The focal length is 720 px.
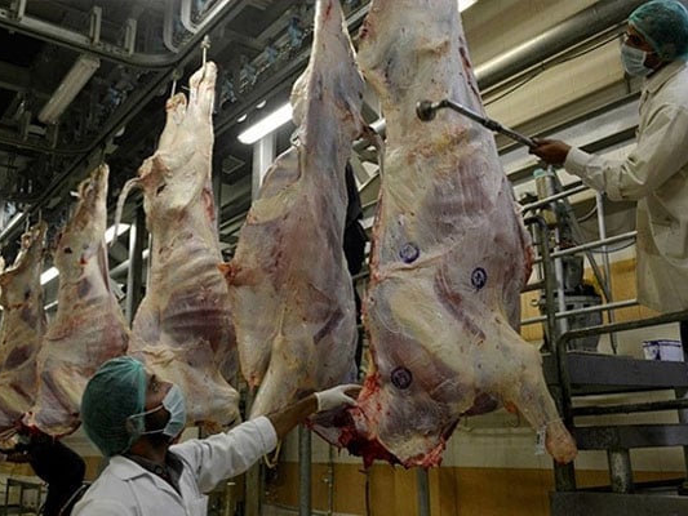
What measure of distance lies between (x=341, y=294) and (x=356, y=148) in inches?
70.8

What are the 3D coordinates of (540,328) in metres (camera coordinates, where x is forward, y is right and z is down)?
(4.62, 1.25, 0.45)

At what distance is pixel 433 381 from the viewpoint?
2079 millimetres

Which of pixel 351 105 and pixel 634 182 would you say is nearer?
pixel 634 182

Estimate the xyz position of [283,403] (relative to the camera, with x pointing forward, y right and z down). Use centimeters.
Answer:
(249, -21, 50)

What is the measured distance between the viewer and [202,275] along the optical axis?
3.45 meters

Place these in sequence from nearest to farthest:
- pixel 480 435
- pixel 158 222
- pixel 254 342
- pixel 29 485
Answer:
pixel 254 342 → pixel 158 222 → pixel 480 435 → pixel 29 485

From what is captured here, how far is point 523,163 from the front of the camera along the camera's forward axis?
475 centimetres

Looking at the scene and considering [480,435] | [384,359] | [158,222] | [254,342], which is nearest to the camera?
[384,359]

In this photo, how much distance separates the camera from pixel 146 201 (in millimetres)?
3862

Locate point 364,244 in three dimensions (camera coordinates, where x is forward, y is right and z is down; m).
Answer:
(3.30, 0.09, -0.06)

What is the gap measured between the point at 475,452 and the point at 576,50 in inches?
105

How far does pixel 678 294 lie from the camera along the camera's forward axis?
92.8 inches

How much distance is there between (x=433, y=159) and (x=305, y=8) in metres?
2.31

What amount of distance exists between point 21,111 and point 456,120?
5.86 meters

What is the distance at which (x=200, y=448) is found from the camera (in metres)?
2.55

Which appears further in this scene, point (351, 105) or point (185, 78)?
point (185, 78)

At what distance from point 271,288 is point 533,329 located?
97.8 inches

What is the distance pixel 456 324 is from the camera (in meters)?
2.11

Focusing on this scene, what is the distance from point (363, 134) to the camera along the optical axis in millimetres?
2908

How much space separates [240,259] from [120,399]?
740 millimetres

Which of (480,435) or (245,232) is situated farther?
(480,435)

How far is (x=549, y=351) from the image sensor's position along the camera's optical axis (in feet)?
9.10
